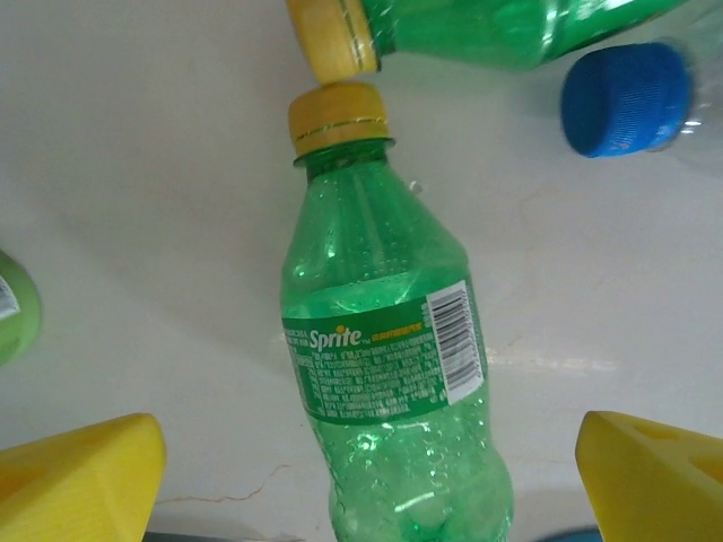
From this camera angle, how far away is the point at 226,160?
0.520ft

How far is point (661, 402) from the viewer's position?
0.606 ft

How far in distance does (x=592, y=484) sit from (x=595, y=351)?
0.337ft

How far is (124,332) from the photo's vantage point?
17.4cm

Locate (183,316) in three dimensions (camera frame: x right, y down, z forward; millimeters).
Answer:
(-70, 18, 172)

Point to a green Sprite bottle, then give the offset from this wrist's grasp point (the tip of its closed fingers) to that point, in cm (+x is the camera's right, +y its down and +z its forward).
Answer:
(384, 361), offset (0.4, -1.1, 2.1)

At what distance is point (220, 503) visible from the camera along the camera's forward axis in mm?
194

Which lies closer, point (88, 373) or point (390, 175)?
point (390, 175)

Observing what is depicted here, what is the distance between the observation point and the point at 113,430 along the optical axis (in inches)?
3.22

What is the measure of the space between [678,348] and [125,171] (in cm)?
22.5

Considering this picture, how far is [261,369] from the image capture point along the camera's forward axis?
0.18 meters

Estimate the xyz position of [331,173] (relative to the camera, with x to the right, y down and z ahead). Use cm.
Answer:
(-0.9, -2.8, 12.6)

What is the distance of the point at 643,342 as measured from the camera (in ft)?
0.58

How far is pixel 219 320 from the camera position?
173mm

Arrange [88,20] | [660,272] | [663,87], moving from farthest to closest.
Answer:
[660,272], [88,20], [663,87]

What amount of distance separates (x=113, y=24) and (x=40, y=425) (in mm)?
160

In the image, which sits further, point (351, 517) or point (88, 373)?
point (88, 373)
